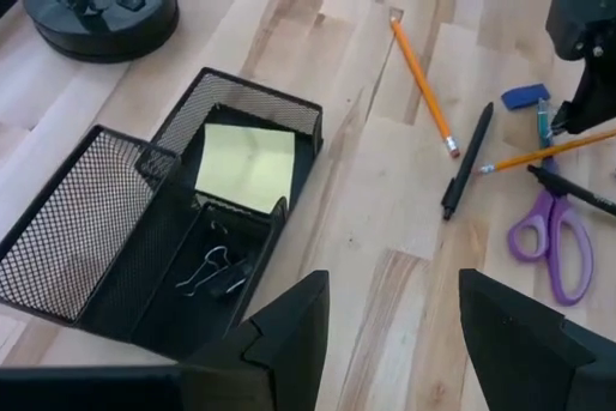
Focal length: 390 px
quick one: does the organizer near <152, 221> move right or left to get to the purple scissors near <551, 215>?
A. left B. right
B

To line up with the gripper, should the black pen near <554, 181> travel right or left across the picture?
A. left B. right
A

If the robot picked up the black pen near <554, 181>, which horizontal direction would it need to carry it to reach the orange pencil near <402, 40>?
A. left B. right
A

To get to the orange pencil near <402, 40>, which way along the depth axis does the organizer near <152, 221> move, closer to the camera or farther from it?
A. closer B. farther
B

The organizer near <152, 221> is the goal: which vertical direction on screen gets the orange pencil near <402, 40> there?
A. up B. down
B

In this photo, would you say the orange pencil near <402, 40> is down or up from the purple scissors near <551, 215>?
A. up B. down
A

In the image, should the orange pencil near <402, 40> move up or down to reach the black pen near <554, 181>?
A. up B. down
B

